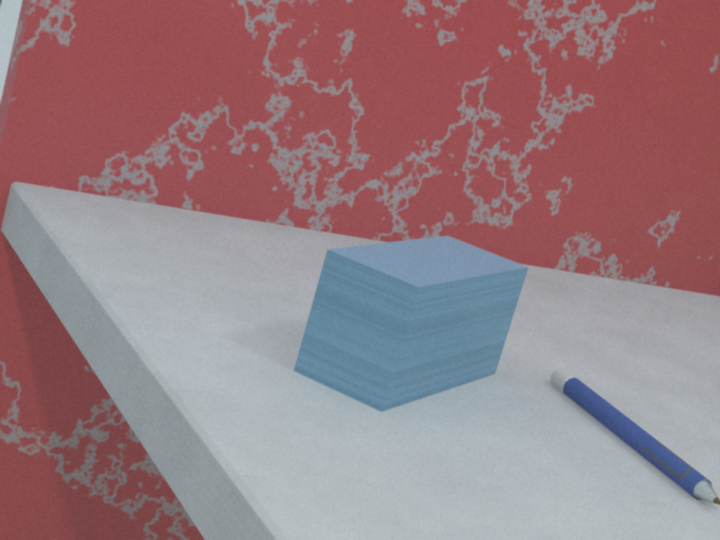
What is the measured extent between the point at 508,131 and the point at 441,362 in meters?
0.320

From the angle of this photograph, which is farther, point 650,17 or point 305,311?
point 650,17

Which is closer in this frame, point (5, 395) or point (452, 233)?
point (5, 395)

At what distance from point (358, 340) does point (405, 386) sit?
0.092 ft

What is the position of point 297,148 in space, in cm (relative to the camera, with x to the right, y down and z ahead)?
(-3.7, -7.1, 81.7)

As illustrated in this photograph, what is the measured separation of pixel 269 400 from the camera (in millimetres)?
530

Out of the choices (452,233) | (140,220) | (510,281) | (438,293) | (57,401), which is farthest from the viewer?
(452,233)

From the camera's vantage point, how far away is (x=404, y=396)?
0.567m

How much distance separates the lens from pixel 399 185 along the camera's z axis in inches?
33.64

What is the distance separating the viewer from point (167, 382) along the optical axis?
0.519m

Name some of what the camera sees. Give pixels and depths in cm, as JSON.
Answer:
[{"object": "pen", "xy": [635, 436], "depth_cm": 59.0}]

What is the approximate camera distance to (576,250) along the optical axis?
0.929 m

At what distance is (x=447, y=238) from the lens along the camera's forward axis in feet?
2.127

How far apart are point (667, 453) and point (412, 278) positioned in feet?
0.427

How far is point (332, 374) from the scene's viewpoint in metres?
0.562

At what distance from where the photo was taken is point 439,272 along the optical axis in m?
0.575

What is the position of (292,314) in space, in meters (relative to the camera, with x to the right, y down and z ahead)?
(-0.032, 0.021, 0.651)

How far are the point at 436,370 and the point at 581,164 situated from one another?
359 millimetres
